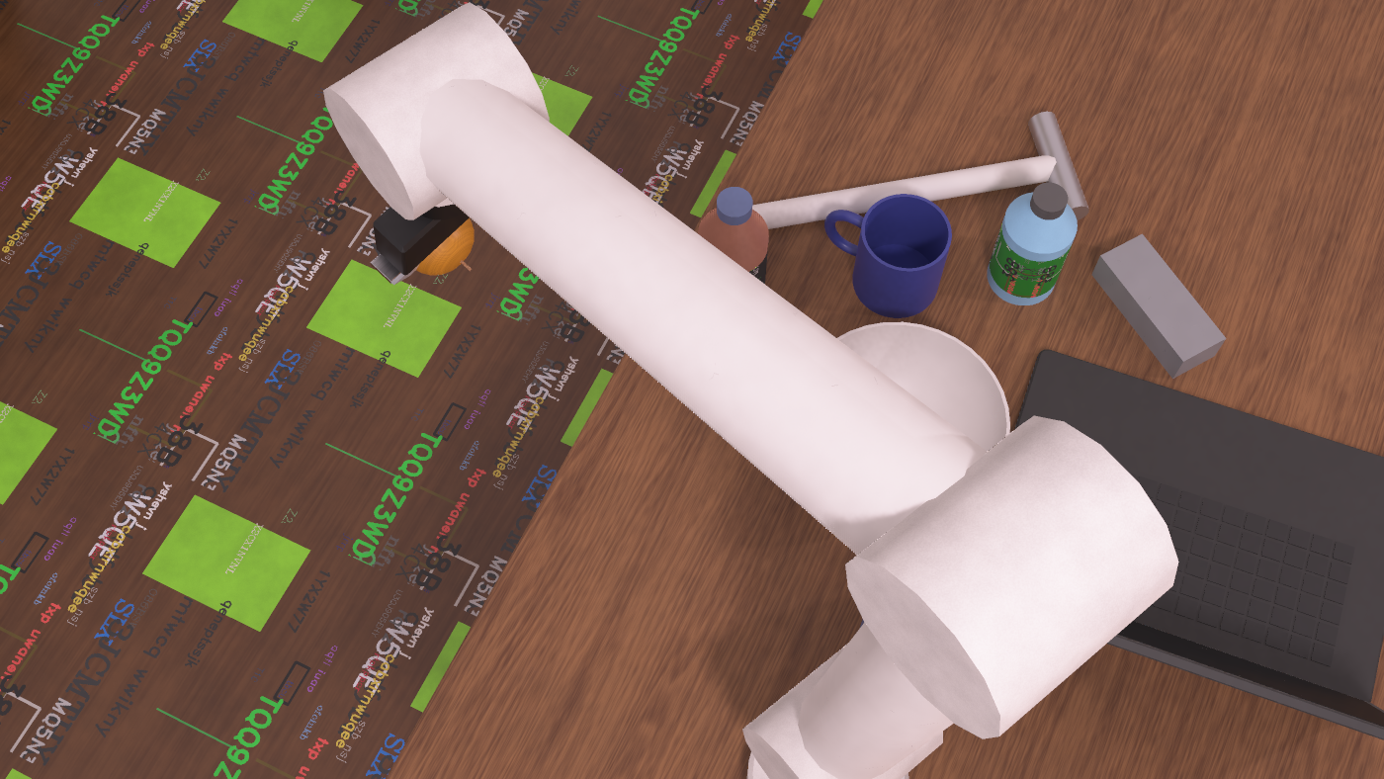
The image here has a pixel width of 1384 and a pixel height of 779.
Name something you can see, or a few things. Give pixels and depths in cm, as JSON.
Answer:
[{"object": "bottle", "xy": [1032, 245], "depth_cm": 136.9}, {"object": "block", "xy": [1158, 305], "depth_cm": 141.6}]

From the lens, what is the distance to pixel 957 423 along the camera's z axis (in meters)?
1.39

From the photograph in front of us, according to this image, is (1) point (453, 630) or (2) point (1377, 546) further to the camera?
(1) point (453, 630)

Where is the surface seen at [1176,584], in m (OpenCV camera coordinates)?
(0.408, 0.164, 1.324)

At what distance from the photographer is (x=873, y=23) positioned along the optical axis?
159.8cm

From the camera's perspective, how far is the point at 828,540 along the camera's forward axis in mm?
1355

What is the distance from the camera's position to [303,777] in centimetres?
186.7

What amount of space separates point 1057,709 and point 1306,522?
27.7 centimetres

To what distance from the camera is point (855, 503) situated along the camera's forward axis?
70.1 cm

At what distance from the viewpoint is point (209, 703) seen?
6.253 feet

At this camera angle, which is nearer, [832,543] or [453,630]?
[832,543]

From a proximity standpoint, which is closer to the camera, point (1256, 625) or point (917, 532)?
point (917, 532)

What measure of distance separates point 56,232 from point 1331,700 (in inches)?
69.50

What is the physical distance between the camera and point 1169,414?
4.572 feet

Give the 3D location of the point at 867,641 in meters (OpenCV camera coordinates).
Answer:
(0.091, 0.131, 0.818)

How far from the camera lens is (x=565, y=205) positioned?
0.85 m

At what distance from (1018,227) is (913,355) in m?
0.14

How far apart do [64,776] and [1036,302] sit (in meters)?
1.26
